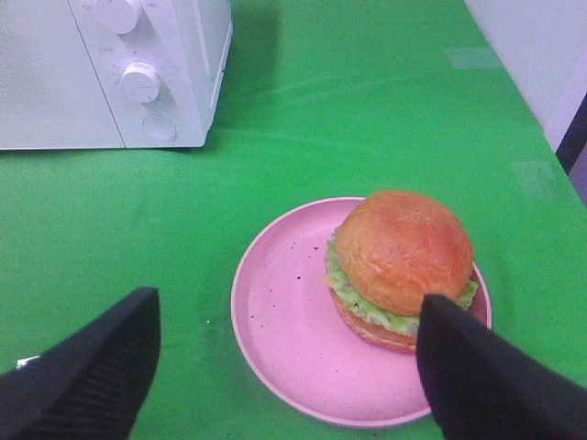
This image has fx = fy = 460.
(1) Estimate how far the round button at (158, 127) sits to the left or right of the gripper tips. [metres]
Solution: 0.141 left
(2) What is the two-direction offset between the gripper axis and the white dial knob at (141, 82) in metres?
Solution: 0.140 left, 0.022 up
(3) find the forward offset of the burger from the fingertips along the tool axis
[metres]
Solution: 0.187
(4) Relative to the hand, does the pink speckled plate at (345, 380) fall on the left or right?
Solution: right
